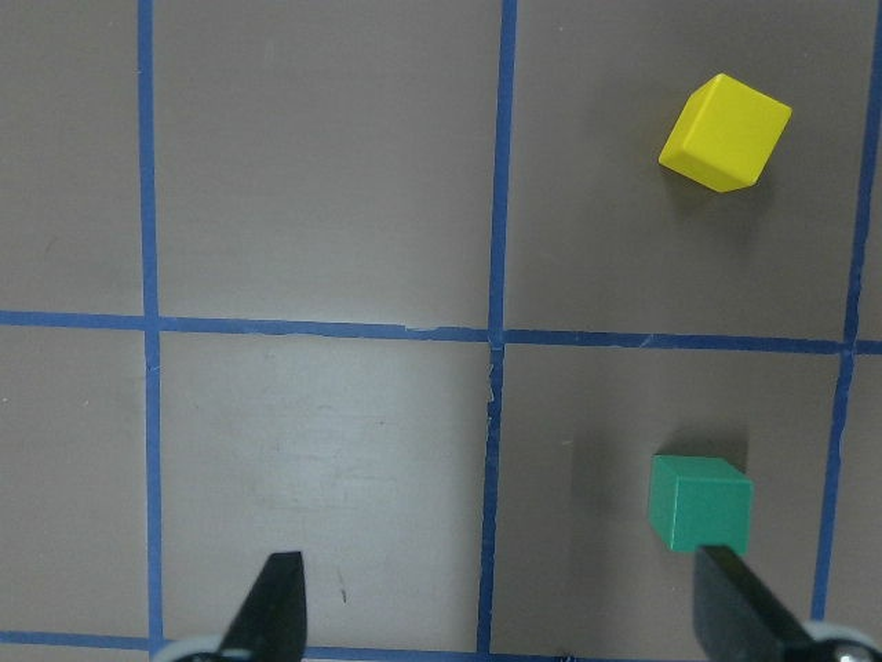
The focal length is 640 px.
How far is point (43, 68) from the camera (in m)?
0.426
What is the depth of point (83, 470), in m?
0.457
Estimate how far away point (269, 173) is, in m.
0.432
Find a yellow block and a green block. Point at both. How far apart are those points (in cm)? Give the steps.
Yellow block: at (731, 124), depth ≈ 37.5 cm
Green block: at (699, 495), depth ≈ 40.0 cm
Gap in the image plane ≈ 22.4 cm
Depth gap = 40.0 - 37.5 = 2.5 cm
Total distance = sqrt(gap in the image plane^2 + depth gap^2) = sqrt(22.4^2 + 2.5^2) = 22.5 cm
